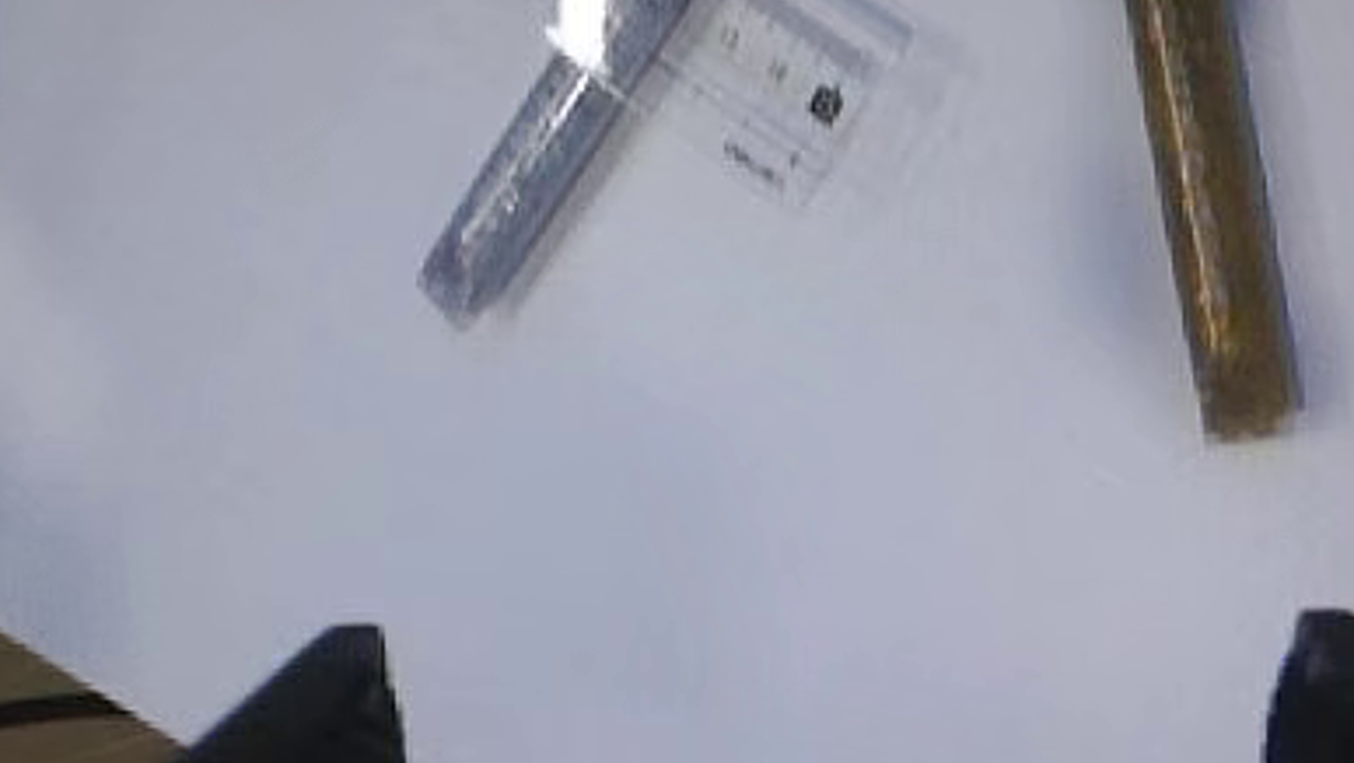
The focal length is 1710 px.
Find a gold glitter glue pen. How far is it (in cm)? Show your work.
Location: (1177, 15)
Opposite edges: (1131, 18), (1224, 1)
Size in the image = √((1224 − 1131)² + (18 − 1)²) = 95 px
Actual size ≈ 1.4 cm
Depth = focal length × actual size / size in the image = 1710 × 1.4 / 95 = 25.2 cm
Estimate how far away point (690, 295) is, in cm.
30.8
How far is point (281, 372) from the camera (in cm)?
33.9
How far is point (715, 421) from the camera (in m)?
0.310
